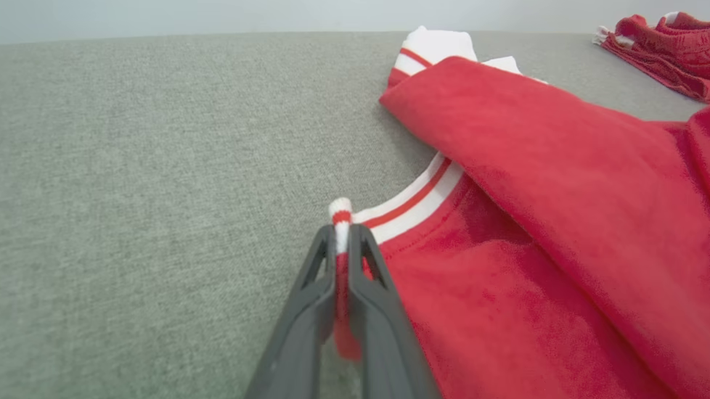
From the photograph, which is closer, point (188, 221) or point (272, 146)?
point (188, 221)

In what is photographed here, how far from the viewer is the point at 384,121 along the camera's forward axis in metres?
0.172

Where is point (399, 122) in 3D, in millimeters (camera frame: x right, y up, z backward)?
(21, 37, -173)

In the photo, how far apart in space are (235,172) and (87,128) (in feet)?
0.208

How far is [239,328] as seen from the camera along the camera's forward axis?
0.092 m

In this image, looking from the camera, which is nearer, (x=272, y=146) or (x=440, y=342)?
(x=440, y=342)

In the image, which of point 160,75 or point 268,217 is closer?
point 268,217

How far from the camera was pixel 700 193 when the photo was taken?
158 millimetres

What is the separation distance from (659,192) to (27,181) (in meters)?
0.231

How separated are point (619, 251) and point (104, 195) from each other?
16.1cm

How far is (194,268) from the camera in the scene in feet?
0.329

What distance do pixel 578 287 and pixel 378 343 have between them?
7.6 cm

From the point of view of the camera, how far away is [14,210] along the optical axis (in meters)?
0.100

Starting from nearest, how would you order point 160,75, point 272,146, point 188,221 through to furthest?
point 188,221
point 272,146
point 160,75

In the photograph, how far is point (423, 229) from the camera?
125mm

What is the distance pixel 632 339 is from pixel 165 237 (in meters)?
0.135

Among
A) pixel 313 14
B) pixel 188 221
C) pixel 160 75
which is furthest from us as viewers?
pixel 313 14

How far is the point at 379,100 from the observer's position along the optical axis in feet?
0.583

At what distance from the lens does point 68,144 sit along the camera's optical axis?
12.3cm

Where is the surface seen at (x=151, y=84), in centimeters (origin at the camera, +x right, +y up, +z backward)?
(-9.7, 5.5, -16.2)

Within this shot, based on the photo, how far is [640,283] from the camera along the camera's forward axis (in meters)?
0.100

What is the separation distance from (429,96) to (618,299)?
97 millimetres

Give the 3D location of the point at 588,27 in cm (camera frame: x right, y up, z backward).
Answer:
(40.7, 30.1, -62.8)
